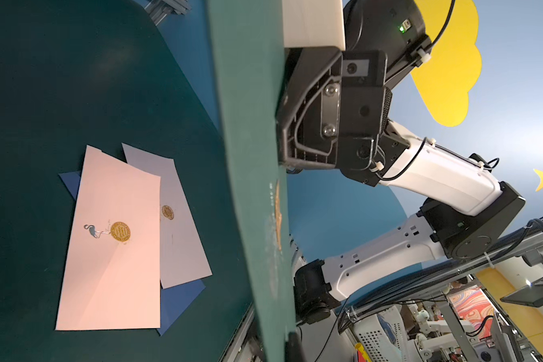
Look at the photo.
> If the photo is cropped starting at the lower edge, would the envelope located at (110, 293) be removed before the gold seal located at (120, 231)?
yes
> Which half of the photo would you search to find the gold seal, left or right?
left
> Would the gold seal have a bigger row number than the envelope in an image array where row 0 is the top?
no
